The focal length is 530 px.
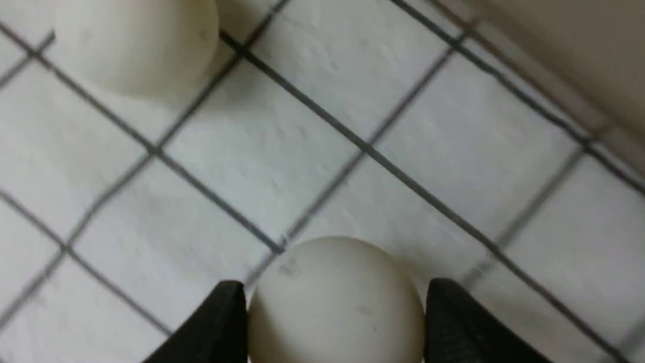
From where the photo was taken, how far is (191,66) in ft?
0.441

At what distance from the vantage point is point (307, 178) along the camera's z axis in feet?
0.502

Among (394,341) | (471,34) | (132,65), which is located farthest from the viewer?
(471,34)

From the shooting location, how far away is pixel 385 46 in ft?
0.504

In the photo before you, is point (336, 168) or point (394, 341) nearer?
point (394, 341)

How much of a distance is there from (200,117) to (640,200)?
12.7cm

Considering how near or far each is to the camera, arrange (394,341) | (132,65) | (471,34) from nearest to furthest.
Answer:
(394,341)
(132,65)
(471,34)

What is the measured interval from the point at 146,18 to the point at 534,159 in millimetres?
110

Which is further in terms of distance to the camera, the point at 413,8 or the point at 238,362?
the point at 413,8

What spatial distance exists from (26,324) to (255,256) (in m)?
0.069

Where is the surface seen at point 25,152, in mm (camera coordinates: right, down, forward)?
(-87, -9, 155)

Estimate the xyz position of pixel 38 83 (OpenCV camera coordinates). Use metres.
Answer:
(-0.083, -0.029, 0.156)

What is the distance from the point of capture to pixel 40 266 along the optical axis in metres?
0.154

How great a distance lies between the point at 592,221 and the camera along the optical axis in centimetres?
15.1

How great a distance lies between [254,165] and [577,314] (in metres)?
0.101

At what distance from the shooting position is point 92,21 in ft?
0.397

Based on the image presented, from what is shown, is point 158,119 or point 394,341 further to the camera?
point 158,119

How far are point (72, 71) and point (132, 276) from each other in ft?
0.206

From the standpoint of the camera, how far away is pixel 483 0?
151 mm

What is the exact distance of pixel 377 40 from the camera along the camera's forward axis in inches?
6.06

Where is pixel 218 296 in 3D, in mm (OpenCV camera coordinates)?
(-21, 23, 107)

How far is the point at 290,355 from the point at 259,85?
0.265 ft

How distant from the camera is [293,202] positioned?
6.02 inches
